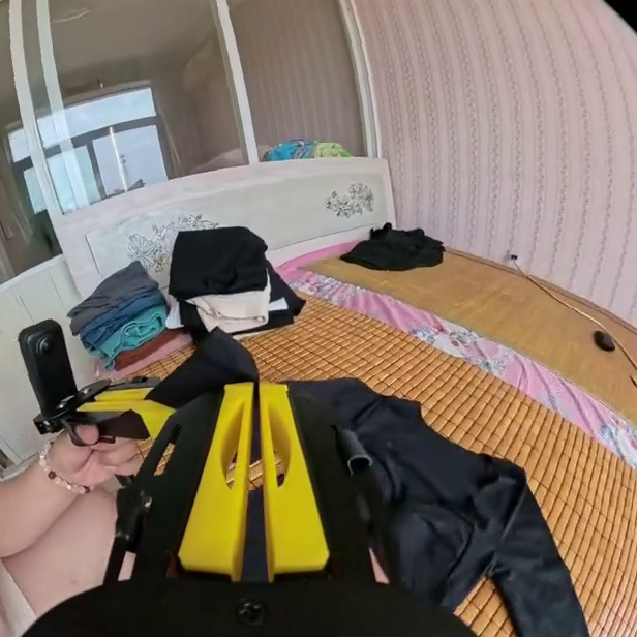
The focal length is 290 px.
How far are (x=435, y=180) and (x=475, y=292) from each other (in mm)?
848

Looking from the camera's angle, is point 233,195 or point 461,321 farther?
point 233,195

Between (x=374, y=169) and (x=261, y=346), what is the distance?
1.440 metres

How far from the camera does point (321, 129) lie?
180.3 centimetres

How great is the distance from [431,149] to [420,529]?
1853 mm

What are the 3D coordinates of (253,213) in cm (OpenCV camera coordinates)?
(-27.7, -49.1, 129.8)

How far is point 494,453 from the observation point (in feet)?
1.609

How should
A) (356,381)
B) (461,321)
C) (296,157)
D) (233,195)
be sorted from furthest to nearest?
1. (296,157)
2. (233,195)
3. (461,321)
4. (356,381)

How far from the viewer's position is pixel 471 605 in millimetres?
252

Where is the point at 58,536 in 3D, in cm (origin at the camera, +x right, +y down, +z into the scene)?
(-39.4, 32.2, 23.4)

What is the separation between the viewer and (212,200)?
1.168 metres

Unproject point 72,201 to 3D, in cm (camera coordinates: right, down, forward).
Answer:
(-94.1, -54.9, 87.4)

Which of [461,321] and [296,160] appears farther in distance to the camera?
[296,160]

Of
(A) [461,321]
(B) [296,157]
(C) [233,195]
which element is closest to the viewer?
(A) [461,321]

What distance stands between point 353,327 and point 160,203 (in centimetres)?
89.3

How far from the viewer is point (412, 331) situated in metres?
0.891

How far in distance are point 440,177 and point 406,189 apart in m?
0.239

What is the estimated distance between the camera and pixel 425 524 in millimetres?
362

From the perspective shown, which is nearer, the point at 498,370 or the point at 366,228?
the point at 498,370

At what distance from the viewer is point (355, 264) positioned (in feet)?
4.766

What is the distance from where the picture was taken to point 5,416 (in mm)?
812

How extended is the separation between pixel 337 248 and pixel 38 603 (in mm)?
1726

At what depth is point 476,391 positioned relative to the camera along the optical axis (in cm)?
65.1
